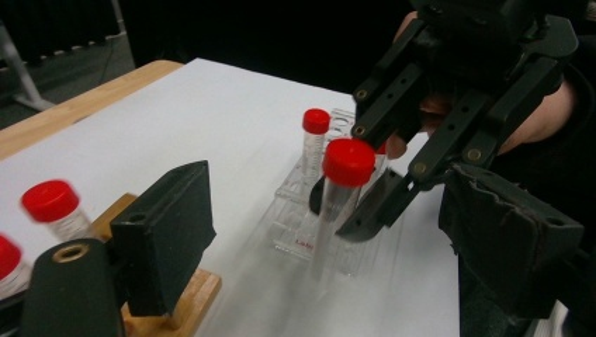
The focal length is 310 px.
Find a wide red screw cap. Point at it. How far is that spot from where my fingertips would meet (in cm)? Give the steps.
Where the fingertips would meet: at (323, 189), depth ≈ 11.4 cm
Wide red screw cap: at (316, 117), depth ≈ 23.1 cm
Forward = object depth − fingertip depth = 23.1 − 11.4 = 11.7 cm
Right of the fingertips ≈ 0.5 cm
Down from the fingertips ≈ -4.7 cm
Distance = √(forward² + right² + down²) = √(11.7² + 0.5² + (-4.7)²) = 12.6 cm
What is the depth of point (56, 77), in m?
1.771
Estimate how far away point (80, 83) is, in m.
1.731
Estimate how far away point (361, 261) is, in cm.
28.6
